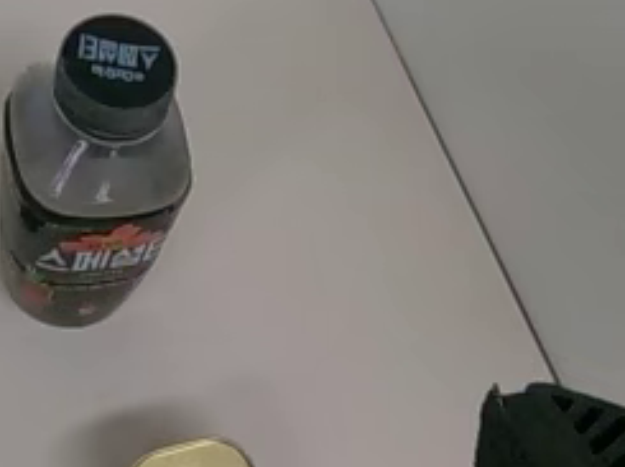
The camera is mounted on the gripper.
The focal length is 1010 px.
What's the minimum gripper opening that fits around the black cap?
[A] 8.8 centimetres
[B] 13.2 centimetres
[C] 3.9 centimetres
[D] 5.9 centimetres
[C] 3.9 centimetres
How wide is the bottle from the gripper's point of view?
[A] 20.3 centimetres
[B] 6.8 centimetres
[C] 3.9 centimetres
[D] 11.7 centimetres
[B] 6.8 centimetres
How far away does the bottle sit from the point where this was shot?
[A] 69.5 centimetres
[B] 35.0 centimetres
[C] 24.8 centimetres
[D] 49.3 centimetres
[B] 35.0 centimetres
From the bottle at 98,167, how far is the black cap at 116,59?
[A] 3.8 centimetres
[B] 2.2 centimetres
[A] 3.8 centimetres
